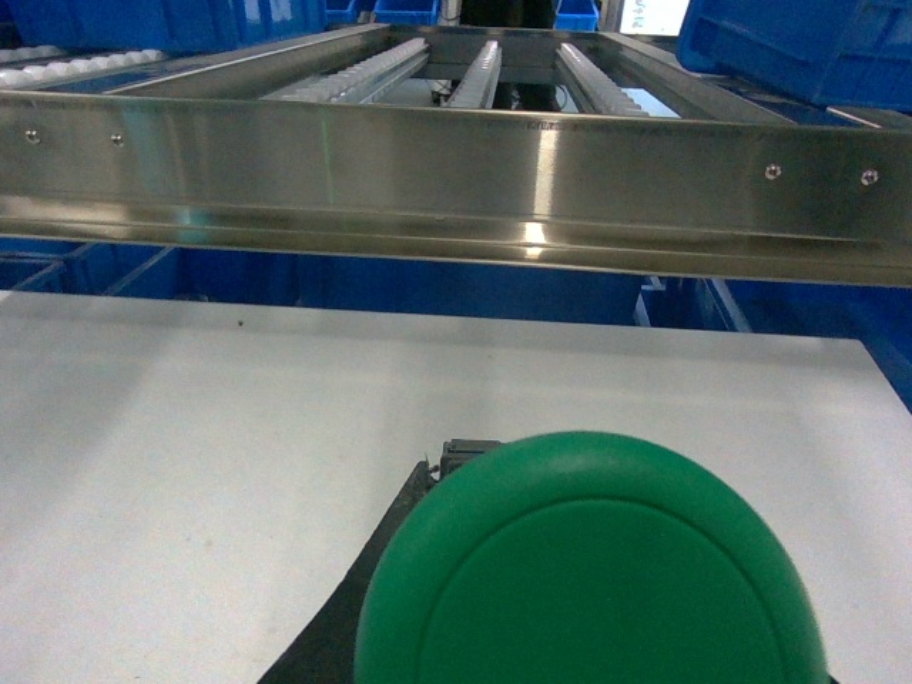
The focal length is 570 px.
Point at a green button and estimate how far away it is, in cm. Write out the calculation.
Position in the image: (590, 570)
Edge pixels: (379, 557), (790, 557)
Size in the image = 790 - 379 = 411 px
Real size ≈ 4.9 cm
Distance from the camera = focal length * real size / size in the image = 570 * 4.9 / 411 = 6.8 cm
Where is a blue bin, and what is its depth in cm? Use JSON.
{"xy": [798, 44], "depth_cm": 40.6}
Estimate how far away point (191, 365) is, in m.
0.429
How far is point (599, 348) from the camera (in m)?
0.455
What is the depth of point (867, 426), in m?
0.403
